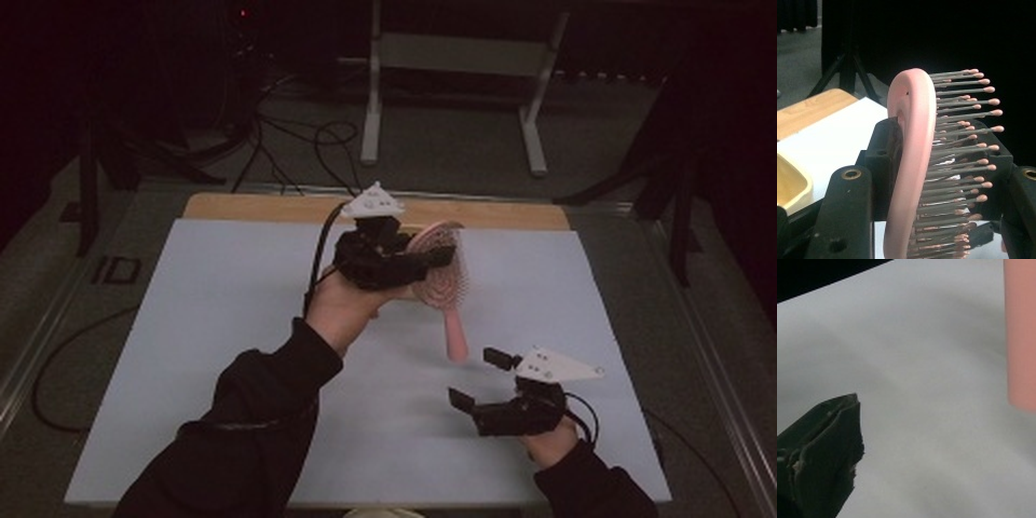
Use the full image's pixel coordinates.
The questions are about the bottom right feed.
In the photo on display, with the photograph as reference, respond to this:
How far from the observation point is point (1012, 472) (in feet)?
0.63

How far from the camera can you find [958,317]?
367mm

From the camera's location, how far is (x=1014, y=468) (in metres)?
0.19

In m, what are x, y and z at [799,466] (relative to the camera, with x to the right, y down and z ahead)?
(-0.023, 0.017, 0.068)

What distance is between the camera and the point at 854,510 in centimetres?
20.3

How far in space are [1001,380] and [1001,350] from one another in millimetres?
47

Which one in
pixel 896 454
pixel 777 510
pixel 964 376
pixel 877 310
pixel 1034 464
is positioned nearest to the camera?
pixel 777 510

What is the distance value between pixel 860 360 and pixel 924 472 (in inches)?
6.70

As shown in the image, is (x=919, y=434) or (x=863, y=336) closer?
(x=919, y=434)

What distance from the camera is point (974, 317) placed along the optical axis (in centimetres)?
35.9

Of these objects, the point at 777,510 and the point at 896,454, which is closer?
the point at 777,510

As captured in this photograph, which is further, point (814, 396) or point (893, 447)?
point (814, 396)

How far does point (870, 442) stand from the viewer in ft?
0.81

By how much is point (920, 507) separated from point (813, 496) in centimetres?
13.3

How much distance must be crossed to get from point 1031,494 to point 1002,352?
15.7 centimetres

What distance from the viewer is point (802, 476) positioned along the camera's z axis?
6.9cm

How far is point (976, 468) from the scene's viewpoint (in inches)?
7.93

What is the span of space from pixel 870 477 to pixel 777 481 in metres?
0.16

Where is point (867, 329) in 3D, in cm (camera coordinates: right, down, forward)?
(-4.8, -7.6, 39.5)

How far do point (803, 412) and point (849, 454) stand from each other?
0.722 ft

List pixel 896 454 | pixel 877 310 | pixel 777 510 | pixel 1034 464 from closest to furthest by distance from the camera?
1. pixel 777 510
2. pixel 1034 464
3. pixel 896 454
4. pixel 877 310

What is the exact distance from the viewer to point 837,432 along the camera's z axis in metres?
0.08

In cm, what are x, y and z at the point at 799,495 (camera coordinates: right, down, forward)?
(-2.3, 2.3, 6.8)
